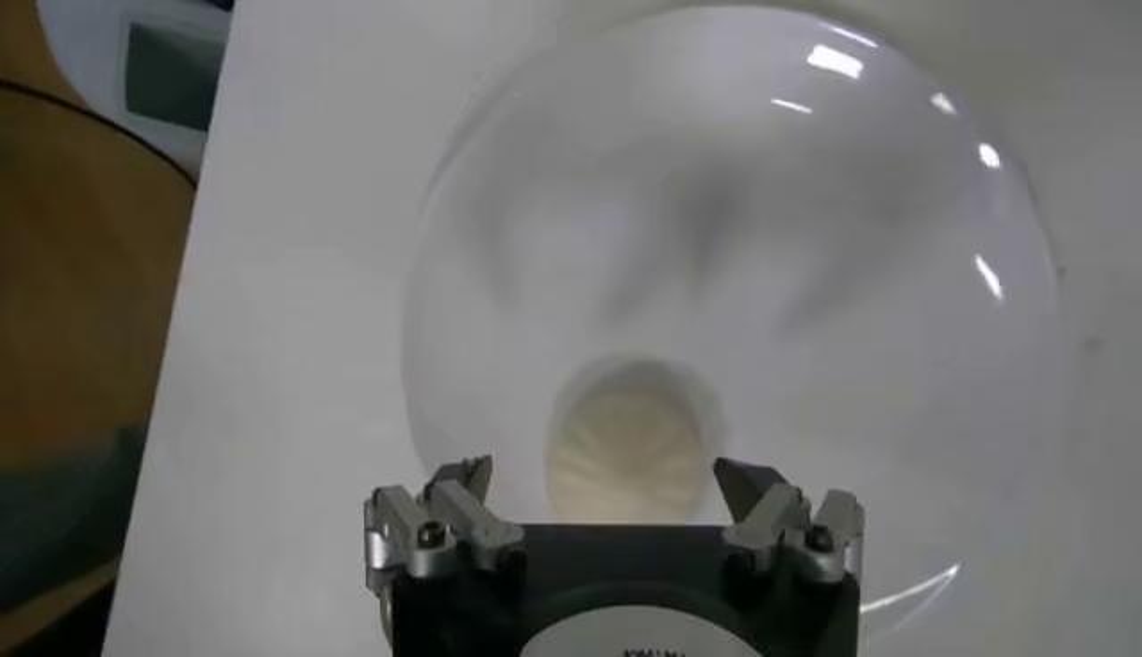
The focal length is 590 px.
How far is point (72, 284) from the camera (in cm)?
108.5
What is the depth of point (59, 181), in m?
1.063
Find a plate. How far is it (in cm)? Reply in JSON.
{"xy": [750, 215], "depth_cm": 29.2}
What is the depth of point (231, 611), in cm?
31.9
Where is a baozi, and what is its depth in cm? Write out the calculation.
Location: (625, 445)
Endpoints: (548, 457), (702, 457)
Size in the image = 702 - 548 = 154 px
Real size: about 7.6 cm
Distance from the camera = focal length * real size / size in the image = 590 * 7.6 / 154 = 29.1 cm
